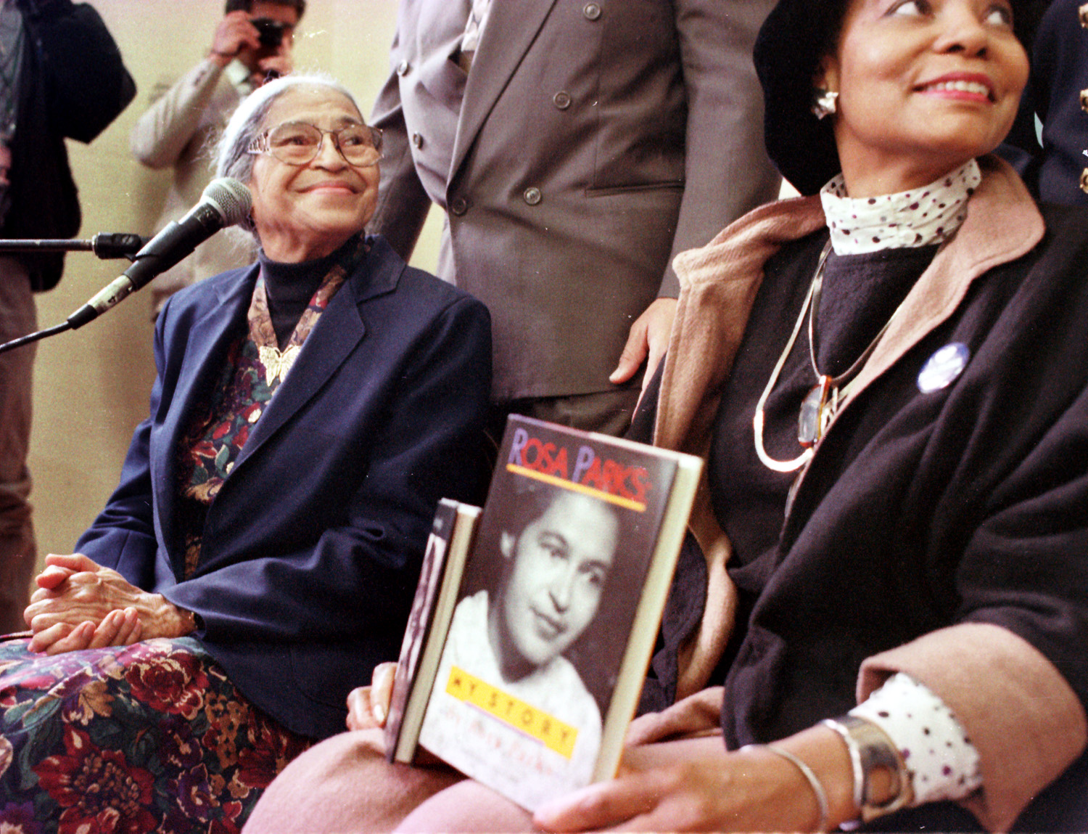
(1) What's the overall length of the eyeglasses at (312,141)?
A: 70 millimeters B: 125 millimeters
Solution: B
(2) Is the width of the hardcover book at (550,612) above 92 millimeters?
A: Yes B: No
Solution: A
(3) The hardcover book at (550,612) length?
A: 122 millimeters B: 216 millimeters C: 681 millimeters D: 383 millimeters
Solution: B
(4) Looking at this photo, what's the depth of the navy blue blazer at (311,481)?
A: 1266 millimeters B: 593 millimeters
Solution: A
